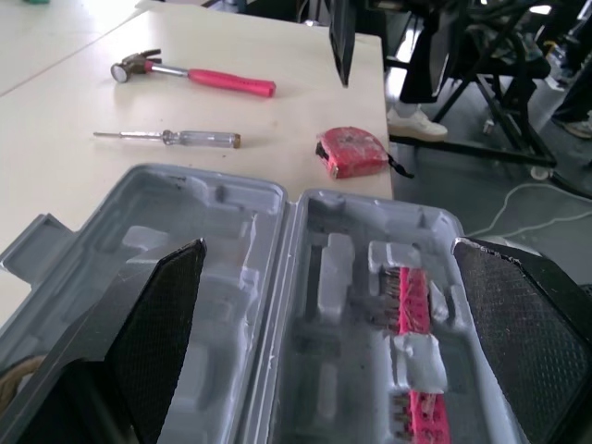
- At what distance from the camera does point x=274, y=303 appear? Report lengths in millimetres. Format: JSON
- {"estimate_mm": 198}
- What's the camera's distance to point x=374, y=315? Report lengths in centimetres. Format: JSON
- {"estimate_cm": 21.3}
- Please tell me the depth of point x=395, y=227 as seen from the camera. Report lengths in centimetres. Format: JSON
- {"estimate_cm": 26.8}
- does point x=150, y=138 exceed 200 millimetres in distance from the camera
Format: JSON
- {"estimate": true}
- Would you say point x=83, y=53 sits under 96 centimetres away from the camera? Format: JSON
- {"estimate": true}
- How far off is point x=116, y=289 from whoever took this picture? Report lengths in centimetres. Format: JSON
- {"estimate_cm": 6.8}
